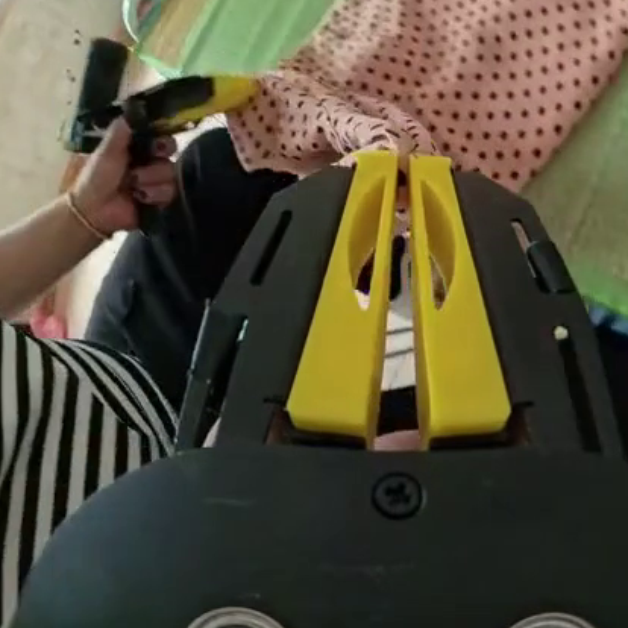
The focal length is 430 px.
I need the actual distance from pixel (351, 326) to pixel (166, 363), not the on-screen one. Answer: about 41.5 centimeters
Pixel (540, 373) from pixel (508, 423), distance? Answer: about 1.0 centimeters
Which of the two, pixel (508, 423) or pixel (166, 363), is further from the camera? Answer: pixel (166, 363)
How much is the distance from pixel (243, 463) to pixel (326, 431)? Answer: about 1.6 centimeters
How far back from the lens is pixel (410, 487)? Answer: about 5.6 centimeters
depth from camera for pixel (351, 326) Answer: about 7.8 centimeters
Is pixel (243, 463) less than 3 centimeters out from the lens? Answer: no
